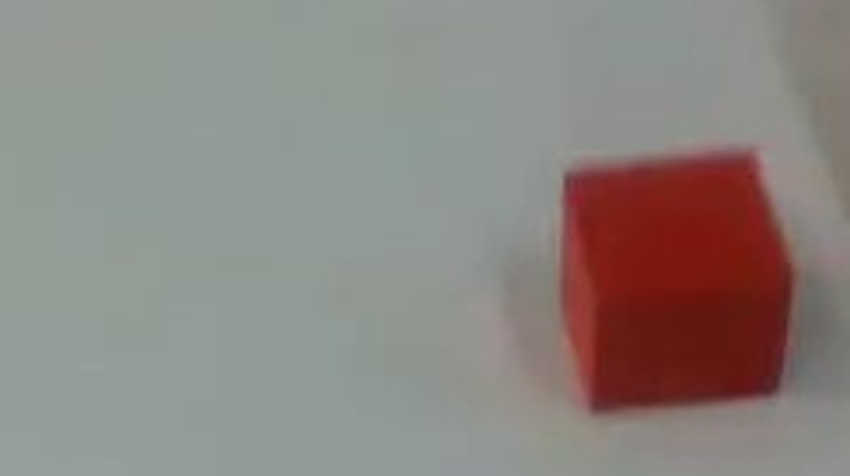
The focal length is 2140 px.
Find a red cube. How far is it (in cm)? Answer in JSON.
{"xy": [676, 264], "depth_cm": 53.3}
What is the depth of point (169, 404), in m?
0.59
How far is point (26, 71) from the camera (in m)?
0.70
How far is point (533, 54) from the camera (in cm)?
67.5
